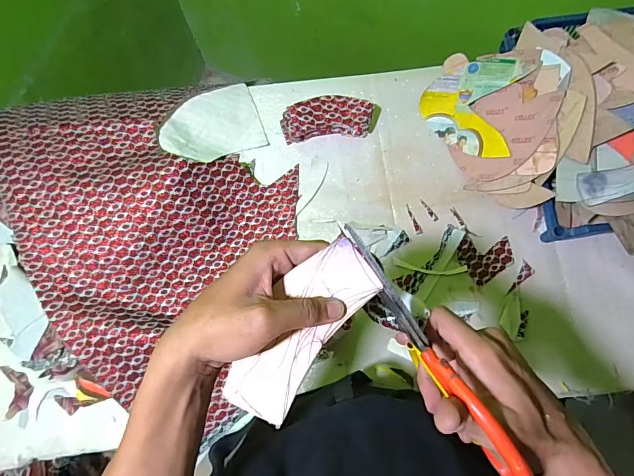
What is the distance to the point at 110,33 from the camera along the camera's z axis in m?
1.057

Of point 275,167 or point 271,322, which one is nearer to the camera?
point 271,322

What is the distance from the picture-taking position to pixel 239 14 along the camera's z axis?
1.227 metres

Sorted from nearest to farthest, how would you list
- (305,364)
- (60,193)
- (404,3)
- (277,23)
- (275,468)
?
(305,364) → (275,468) → (60,193) → (404,3) → (277,23)

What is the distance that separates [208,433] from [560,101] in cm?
74.3

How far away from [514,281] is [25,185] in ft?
2.609

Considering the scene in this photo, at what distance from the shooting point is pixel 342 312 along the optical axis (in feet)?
0.924

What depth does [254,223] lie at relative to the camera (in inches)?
26.75

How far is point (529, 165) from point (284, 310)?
54.2 centimetres

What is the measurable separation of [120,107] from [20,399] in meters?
0.496

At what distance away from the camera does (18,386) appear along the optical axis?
2.015 feet

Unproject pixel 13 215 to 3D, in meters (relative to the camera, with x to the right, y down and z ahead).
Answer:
(-0.462, -0.034, 0.600)

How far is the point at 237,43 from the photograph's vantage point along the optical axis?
1.361 metres

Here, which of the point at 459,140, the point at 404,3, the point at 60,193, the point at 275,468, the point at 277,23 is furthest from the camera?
the point at 277,23

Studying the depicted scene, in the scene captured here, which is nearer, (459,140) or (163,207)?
(163,207)

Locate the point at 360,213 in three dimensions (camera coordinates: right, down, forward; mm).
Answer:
(76, -43, 690)

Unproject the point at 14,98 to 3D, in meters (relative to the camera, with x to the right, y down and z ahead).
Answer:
(-0.673, -0.310, 0.875)

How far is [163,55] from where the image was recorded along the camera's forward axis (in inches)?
49.83

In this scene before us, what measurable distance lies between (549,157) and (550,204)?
0.240ft

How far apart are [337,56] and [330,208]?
67.9 cm

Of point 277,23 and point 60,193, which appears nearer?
point 60,193

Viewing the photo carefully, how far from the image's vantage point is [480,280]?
65.9 centimetres

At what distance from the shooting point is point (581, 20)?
66.7cm
